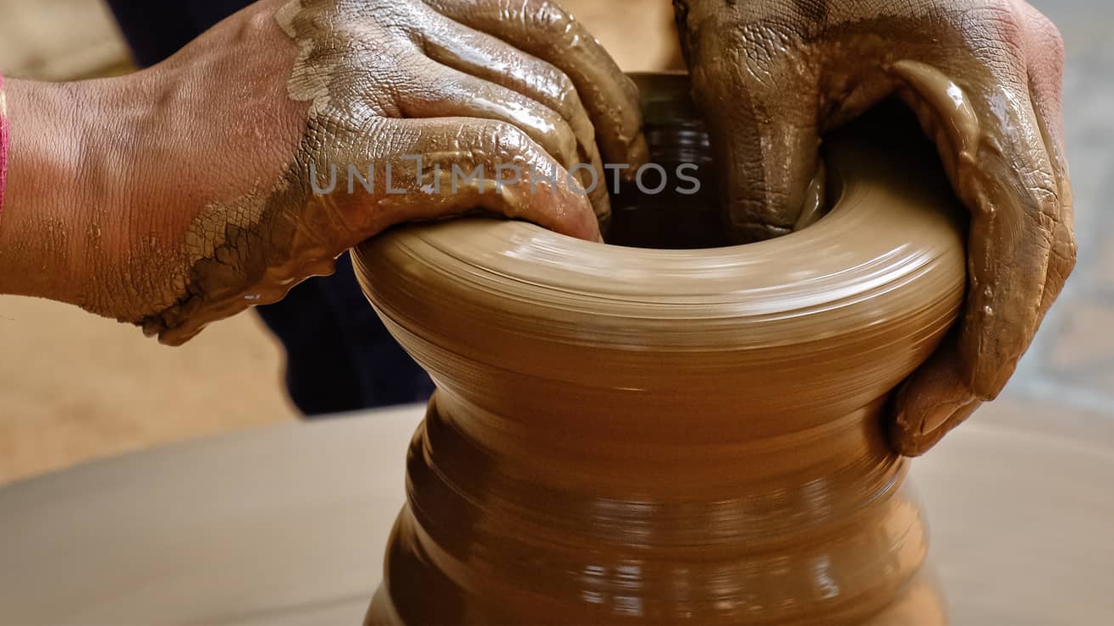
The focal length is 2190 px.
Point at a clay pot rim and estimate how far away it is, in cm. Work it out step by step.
Pixel: (695, 291)
Endpoints: (370, 296), (960, 253)
Apparent size = √((960 − 370)² + (296 − 253)²) = 592 px
Physical size ≈ 14.5 cm
Depth = focal length × physical size / apparent size = 2190 × 14.5 / 592 = 53.6 cm
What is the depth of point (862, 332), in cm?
52.7
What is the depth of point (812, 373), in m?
0.526
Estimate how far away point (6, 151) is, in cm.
59.7
